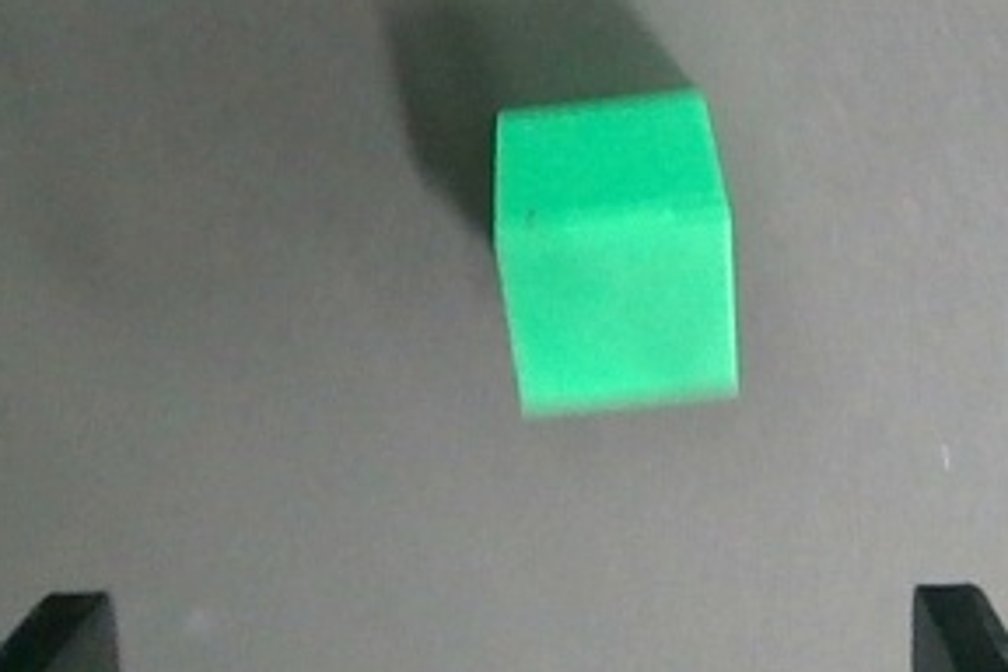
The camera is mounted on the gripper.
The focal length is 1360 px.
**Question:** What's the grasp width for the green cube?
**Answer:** It's about 0.035 meters across.

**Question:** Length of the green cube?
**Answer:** 0.049 meters.

